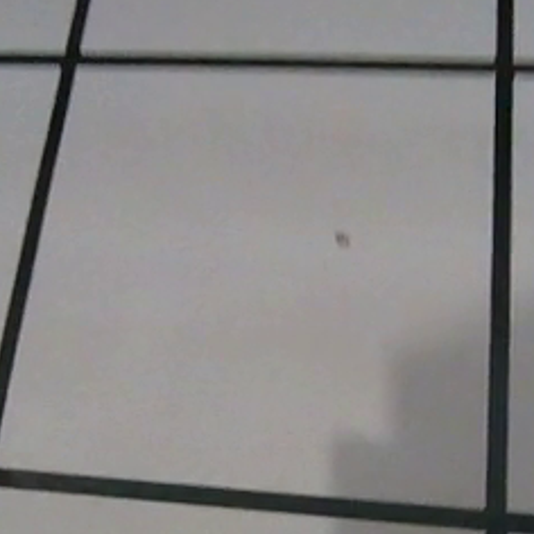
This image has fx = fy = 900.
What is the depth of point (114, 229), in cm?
19.4
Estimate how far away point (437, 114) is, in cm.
19.5
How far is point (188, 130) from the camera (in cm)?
20.0
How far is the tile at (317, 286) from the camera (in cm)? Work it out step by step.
True size ≈ 9.4 cm
Endpoints: (34, 279), (487, 291)
Size in the image = sqrt((487 - 34)^2 + (291 - 279)^2) = 453 px
Distance from the camera = focal length * true size / size in the image = 900 * 9.4 / 453 = 18.7 cm
